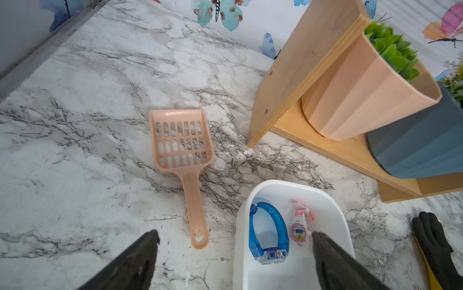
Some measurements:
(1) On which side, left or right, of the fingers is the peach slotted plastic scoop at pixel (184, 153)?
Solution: Left
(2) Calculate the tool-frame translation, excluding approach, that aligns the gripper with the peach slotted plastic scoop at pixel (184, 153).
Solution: Left 3.2 inches; down 1.5 inches
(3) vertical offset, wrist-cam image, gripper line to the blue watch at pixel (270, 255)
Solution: Down 4.7 inches
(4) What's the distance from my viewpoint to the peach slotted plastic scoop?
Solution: 10.3 inches
